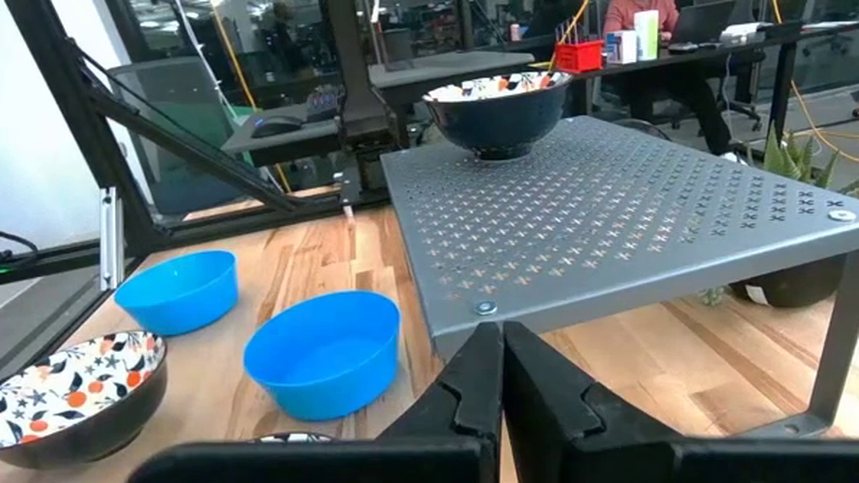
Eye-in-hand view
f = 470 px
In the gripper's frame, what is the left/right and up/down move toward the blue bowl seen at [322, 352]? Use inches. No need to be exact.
5 inches to the left / 6 inches down
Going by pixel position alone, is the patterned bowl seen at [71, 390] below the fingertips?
yes
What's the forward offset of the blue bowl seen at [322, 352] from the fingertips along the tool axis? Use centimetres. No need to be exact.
26 centimetres
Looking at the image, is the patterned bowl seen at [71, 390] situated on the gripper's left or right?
left
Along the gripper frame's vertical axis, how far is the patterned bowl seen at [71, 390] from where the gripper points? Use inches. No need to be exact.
7 inches down
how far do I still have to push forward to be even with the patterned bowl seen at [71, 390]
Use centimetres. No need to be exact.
22 centimetres
